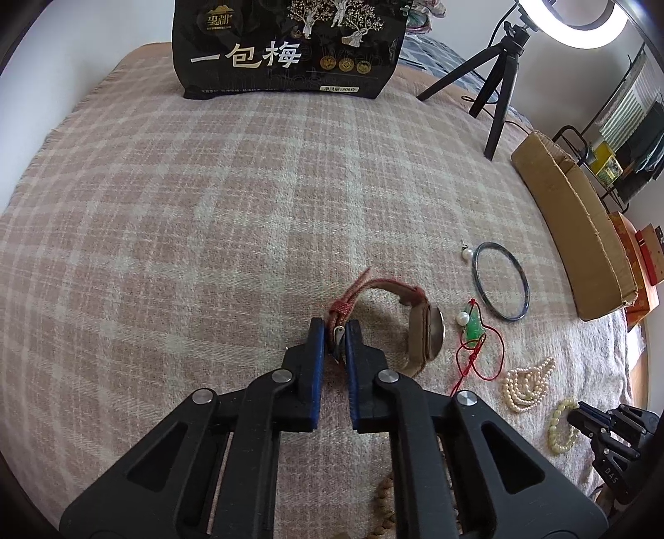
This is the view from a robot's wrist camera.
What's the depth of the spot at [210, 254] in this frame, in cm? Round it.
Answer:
13
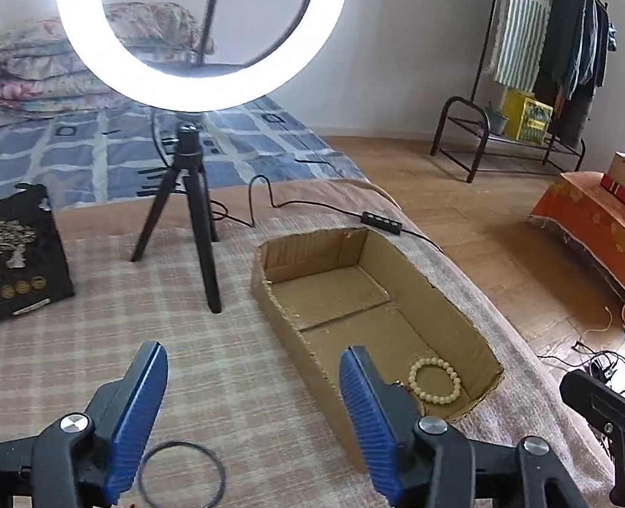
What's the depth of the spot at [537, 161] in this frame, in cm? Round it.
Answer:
264
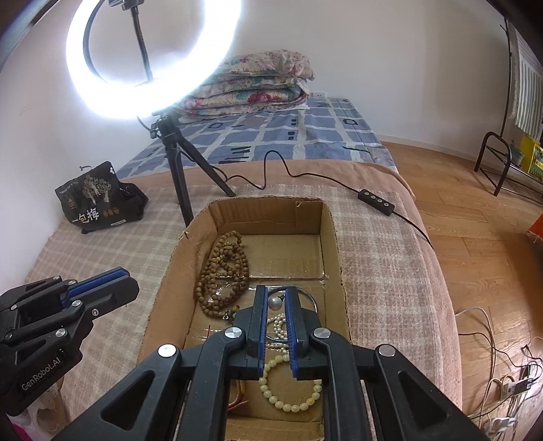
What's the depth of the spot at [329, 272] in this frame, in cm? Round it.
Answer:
22
